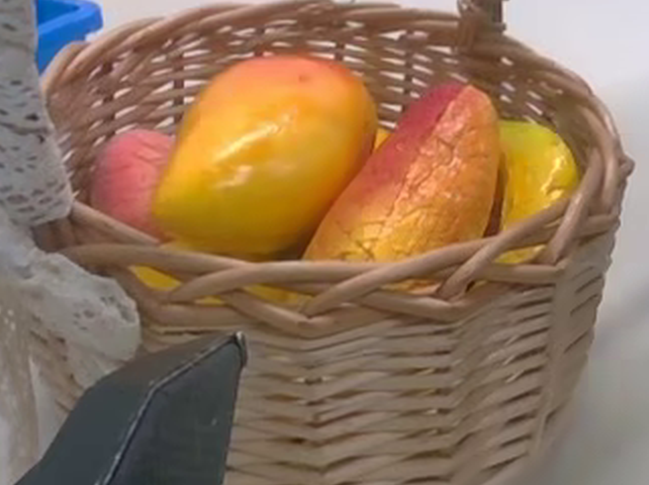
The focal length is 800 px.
Let me know the depth of the pink peach. (in centimetres) Roughly is fine. Return JSON.
=> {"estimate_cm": 28}
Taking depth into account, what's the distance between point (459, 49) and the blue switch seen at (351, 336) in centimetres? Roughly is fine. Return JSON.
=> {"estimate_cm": null}
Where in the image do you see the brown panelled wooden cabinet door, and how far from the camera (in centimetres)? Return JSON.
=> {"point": null, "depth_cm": null}
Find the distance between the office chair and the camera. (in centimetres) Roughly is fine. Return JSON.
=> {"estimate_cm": null}
